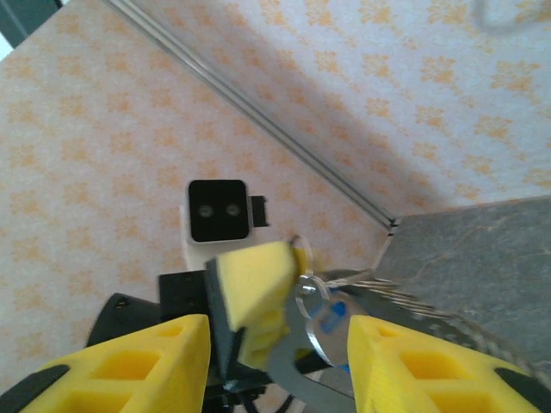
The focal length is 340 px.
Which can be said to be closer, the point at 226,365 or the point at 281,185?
the point at 226,365

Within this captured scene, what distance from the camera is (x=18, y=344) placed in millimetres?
645

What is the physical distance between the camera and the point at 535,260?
492 mm

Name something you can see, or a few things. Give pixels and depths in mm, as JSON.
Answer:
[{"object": "key", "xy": [337, 311], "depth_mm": 128}]

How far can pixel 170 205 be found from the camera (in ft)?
2.511

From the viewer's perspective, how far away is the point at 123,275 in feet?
2.353

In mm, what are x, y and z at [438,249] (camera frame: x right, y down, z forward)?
(323, 92, 678)

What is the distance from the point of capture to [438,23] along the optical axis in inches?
16.59

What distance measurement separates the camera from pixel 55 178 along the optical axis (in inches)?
27.41

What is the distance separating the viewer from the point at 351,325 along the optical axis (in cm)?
8.9

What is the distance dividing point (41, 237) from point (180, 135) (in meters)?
0.357

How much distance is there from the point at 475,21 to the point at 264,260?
0.427 meters

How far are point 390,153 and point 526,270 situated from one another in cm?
32.2

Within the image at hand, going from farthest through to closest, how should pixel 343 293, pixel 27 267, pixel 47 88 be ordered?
pixel 47 88 > pixel 27 267 > pixel 343 293

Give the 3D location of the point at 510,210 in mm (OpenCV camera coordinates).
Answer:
(408, 12, 586)

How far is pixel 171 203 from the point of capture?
2.517 ft

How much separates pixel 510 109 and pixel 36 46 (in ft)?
2.948

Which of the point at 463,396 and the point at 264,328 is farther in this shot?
the point at 264,328
